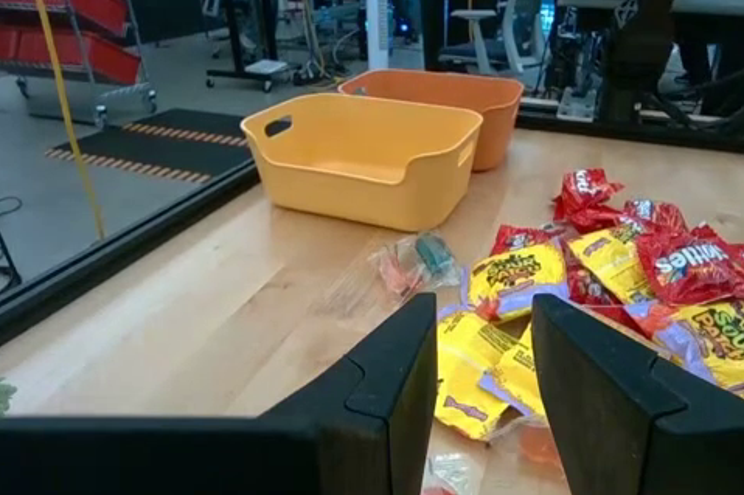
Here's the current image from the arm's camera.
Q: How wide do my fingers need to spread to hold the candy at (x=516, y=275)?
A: 0.072m
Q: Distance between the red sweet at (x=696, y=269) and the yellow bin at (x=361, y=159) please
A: 0.369m
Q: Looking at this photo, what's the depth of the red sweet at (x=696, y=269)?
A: 0.314m
